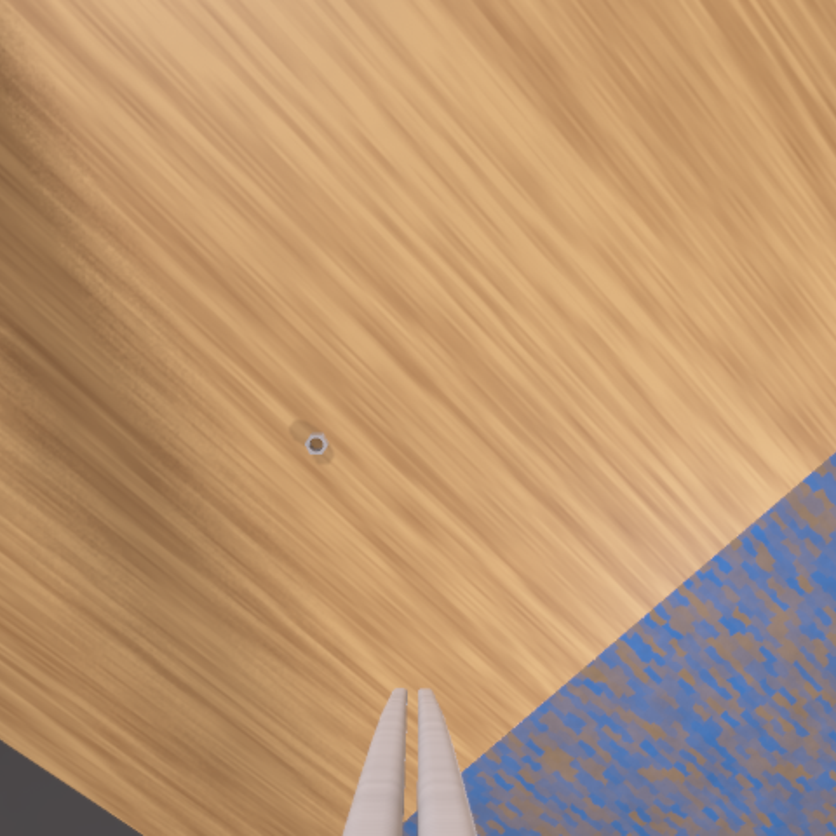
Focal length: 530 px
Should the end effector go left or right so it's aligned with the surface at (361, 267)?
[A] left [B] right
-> A
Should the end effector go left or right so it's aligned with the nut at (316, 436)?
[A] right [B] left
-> B
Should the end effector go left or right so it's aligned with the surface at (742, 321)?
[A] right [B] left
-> A
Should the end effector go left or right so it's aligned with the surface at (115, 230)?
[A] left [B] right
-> A
